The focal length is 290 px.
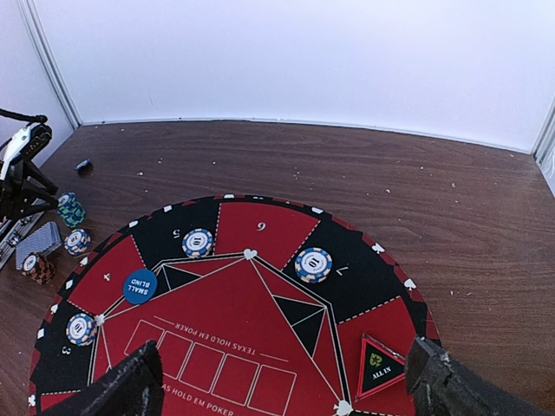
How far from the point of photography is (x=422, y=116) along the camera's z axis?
0.49 metres

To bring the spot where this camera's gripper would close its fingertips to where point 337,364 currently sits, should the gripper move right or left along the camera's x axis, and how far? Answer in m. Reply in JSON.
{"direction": "right", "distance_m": 0.052}

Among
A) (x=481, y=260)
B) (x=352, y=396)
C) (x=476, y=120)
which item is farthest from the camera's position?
(x=476, y=120)

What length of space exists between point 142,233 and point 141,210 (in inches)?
2.08

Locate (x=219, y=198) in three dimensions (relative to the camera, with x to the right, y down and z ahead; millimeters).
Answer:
(-89, -11, 419)

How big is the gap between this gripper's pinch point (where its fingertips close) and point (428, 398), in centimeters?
5.1

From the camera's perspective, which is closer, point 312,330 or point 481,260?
point 312,330

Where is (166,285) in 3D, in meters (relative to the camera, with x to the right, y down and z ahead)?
(-0.137, 0.095, 0.325)

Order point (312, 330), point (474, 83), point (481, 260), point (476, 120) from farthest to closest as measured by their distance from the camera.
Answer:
point (476, 120) > point (474, 83) > point (481, 260) > point (312, 330)

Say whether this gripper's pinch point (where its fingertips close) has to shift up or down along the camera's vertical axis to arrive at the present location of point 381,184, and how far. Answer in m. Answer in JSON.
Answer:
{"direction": "up", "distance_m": 0.086}

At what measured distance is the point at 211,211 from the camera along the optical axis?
0.40 m

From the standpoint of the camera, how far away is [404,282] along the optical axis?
303mm

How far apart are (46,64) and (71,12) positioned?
18.0cm

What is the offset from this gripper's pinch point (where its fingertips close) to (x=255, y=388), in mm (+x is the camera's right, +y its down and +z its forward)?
(-27, 118, 148)

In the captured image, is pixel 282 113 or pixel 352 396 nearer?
pixel 352 396

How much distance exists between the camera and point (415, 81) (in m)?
0.45

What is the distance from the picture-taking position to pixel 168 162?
495mm

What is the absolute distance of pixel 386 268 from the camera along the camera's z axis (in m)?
0.32

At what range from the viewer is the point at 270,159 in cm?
47.4

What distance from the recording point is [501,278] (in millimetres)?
288

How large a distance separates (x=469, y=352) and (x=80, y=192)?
2.115 ft

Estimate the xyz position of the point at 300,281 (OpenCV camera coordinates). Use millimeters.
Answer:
(21, 83, 318)

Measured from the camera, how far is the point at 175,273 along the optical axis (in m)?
0.34

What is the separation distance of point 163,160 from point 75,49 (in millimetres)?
432

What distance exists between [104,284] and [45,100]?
62.6 cm

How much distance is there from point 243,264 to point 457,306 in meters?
0.25

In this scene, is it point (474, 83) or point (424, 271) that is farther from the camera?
point (474, 83)
